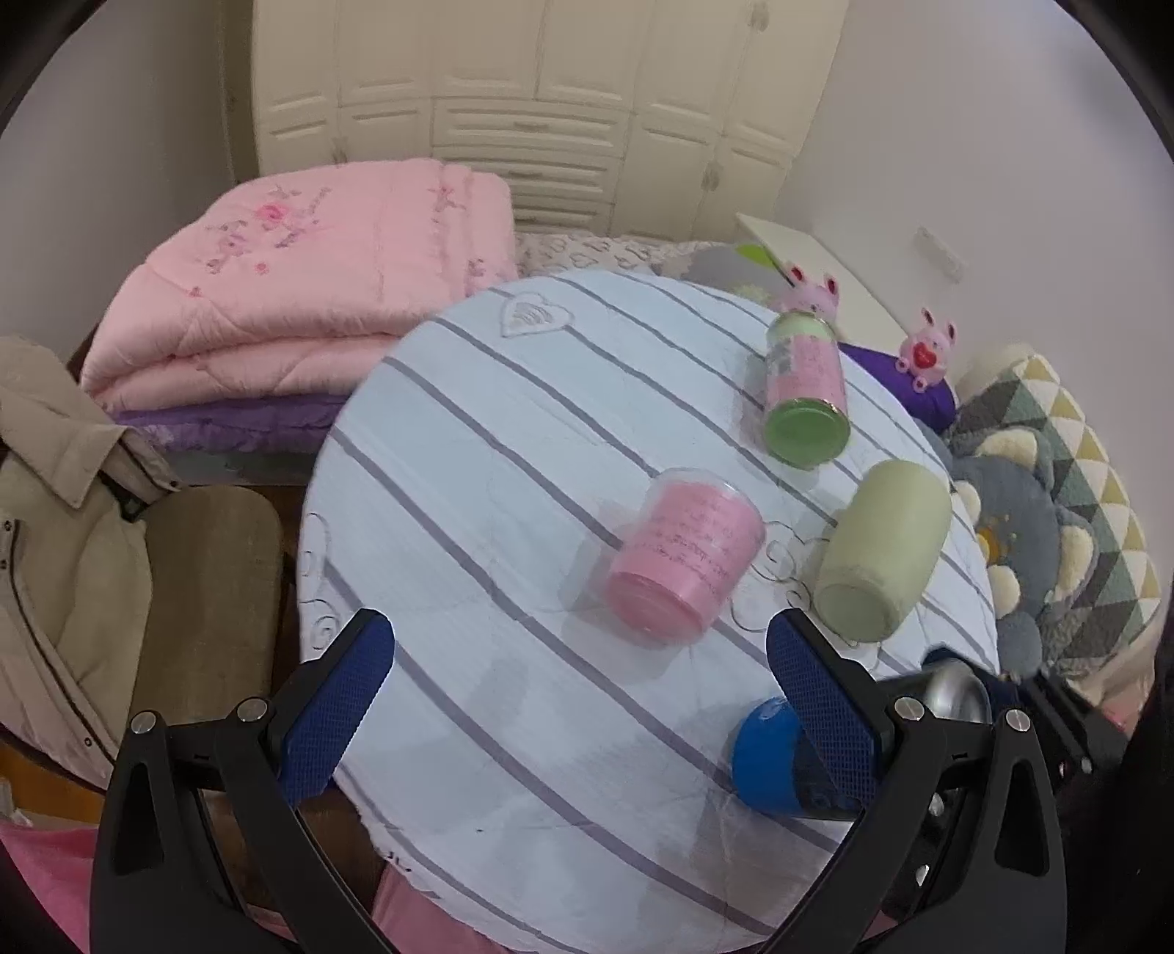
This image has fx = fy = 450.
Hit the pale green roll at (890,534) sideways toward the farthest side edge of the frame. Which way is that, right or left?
left
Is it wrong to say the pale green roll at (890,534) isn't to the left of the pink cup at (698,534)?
no
